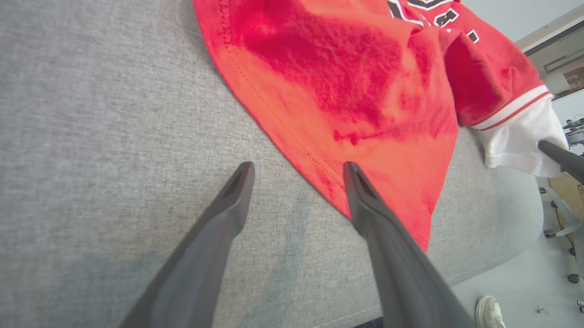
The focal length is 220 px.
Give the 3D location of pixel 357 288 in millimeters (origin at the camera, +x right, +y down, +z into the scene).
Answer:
(43, 86, 144)

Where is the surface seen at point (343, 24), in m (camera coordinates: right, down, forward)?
(0.027, -0.069, 0.114)

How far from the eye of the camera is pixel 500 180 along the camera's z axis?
294 millimetres

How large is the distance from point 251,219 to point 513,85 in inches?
12.09

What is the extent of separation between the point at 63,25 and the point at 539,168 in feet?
1.344

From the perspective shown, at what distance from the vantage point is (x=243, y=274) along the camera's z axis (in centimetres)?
11.0

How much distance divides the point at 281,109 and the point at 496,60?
26.1 centimetres

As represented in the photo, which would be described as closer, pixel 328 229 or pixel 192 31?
pixel 192 31

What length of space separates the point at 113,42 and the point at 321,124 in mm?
115

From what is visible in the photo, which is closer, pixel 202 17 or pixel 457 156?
pixel 202 17

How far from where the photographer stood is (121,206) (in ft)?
0.291

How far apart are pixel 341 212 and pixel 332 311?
5.9 cm

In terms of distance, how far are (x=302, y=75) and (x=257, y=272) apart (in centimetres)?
11.2

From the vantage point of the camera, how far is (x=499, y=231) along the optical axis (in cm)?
27.2

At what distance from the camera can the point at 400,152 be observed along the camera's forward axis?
0.175 metres

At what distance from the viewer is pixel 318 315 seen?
128mm

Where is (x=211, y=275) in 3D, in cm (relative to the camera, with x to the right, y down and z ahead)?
(-2.3, 3.4, 6.3)

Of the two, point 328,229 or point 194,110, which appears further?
point 328,229

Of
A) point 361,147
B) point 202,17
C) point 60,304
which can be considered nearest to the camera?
point 60,304

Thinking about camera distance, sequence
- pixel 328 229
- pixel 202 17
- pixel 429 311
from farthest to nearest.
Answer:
pixel 328 229, pixel 202 17, pixel 429 311

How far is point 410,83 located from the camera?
5.60 inches

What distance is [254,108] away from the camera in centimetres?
12.3

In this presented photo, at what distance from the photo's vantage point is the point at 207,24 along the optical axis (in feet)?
0.348
